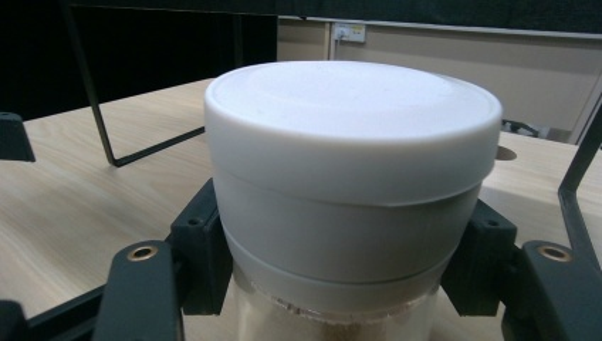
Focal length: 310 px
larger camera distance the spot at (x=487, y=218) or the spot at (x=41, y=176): The spot at (x=41, y=176).
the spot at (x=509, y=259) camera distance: 75 mm.
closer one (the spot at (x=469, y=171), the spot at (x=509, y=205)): The spot at (x=469, y=171).
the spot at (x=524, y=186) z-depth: 339 mm.
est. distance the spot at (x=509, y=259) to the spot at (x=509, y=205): 281 mm.
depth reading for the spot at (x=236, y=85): 70 mm.
